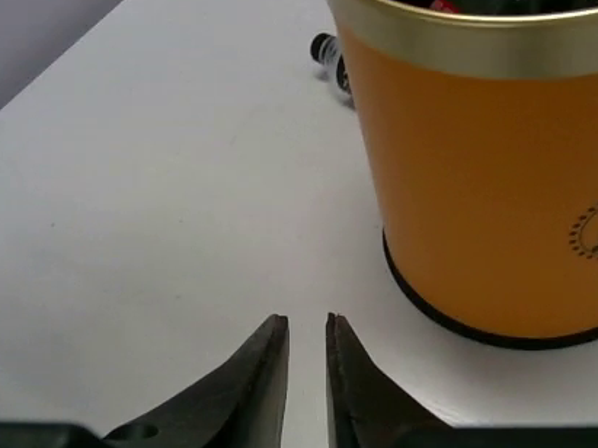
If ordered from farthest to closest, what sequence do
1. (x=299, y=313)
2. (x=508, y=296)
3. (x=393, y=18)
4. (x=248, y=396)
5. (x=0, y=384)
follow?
1. (x=0, y=384)
2. (x=299, y=313)
3. (x=508, y=296)
4. (x=393, y=18)
5. (x=248, y=396)

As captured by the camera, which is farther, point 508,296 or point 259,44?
point 259,44

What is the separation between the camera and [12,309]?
56.6 cm

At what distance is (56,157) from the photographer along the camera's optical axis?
70.0 cm

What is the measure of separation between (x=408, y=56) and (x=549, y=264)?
0.504 feet

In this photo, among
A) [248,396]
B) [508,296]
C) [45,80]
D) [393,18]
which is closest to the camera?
[248,396]

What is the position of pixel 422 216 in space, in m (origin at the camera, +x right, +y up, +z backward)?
(0.074, 0.004, -0.340)

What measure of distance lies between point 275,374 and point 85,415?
1.346 ft

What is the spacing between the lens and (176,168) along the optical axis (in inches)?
24.70

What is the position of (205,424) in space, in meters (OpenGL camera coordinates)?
(-0.013, -0.028, -0.077)

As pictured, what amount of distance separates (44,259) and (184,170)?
0.17 metres

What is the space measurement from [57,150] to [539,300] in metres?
0.58

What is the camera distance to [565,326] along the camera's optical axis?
0.38 metres

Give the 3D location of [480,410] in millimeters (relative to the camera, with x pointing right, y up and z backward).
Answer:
(126, -130, -380)

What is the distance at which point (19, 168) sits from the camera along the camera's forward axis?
2.321ft

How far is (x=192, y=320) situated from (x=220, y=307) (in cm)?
2.6

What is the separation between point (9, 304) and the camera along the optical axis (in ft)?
1.87

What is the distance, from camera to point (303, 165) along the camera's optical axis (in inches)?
22.70

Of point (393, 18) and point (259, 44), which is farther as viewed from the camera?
point (259, 44)

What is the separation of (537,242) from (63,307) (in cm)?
43.5

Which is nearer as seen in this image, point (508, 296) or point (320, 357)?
point (508, 296)

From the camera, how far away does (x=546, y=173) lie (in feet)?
0.87

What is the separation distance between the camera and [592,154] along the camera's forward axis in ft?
0.83
